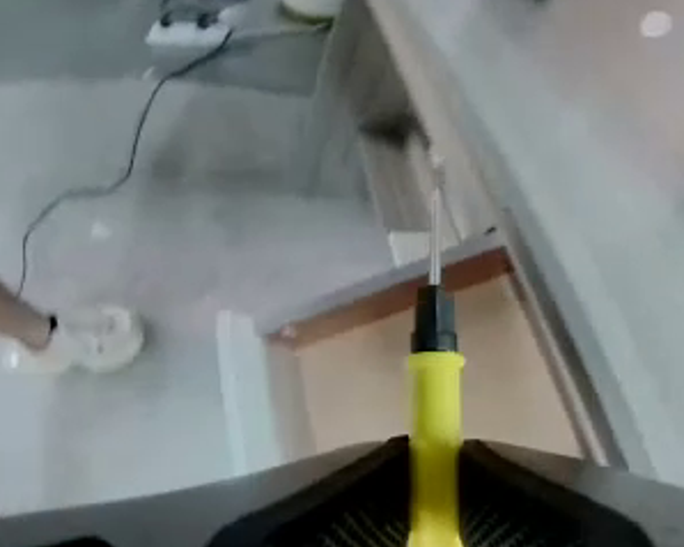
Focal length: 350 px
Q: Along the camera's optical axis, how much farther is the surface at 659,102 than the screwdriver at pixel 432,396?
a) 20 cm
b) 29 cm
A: b
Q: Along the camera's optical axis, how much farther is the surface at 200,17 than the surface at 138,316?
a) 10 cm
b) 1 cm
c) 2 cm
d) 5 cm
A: a
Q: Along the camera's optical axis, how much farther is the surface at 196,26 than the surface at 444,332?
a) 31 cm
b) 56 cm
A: b
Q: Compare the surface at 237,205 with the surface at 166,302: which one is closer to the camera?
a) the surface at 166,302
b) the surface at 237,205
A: a
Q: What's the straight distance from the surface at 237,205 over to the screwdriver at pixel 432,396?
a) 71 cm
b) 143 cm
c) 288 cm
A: a
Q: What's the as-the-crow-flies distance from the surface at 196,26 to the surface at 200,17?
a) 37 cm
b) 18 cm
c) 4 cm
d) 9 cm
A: c
